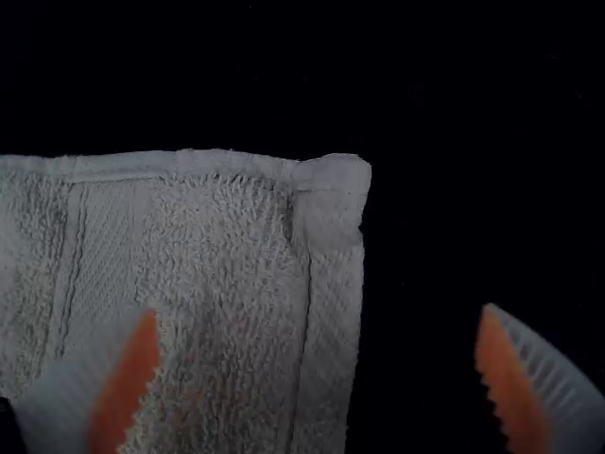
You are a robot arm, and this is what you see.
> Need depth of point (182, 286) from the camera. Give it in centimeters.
From where the picture was taken, point (182, 286) is about 12.2 centimeters away.
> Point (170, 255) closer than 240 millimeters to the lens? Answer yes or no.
Yes
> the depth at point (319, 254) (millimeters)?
Point (319, 254) lies at roughly 122 millimeters from the camera.
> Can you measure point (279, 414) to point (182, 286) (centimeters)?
The 3D distance between point (279, 414) and point (182, 286) comes to 3.8 centimeters.
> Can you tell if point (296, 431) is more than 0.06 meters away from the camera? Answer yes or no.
Yes
